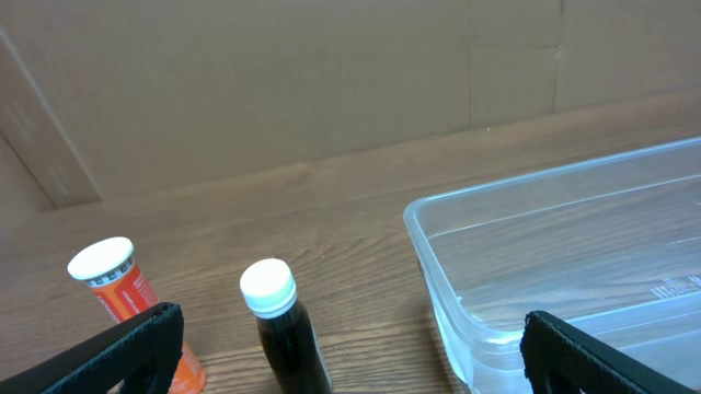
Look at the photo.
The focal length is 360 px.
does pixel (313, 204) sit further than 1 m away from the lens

nope

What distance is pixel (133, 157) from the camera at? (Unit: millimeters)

roughly 596 mm

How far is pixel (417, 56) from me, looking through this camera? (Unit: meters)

roughly 0.554 m

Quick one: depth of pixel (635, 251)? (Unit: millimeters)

roughly 315 mm

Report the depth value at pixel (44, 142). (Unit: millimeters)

roughly 575 mm

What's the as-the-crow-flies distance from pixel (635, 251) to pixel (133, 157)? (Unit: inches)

roughly 27.3 in

